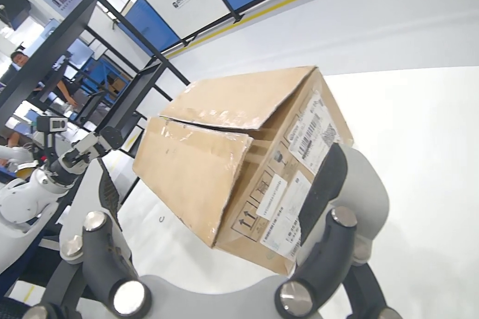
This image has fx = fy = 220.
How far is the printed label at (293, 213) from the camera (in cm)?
27.1
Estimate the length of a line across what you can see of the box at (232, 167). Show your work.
Physical size ≈ 23.0 cm
Endpoints: (199, 238), (280, 69)
Size in pixels = √((280 − 199)² + (238 − 69)²) = 187 px
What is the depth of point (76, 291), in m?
0.071
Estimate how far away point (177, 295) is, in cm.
6.0
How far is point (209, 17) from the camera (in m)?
3.060
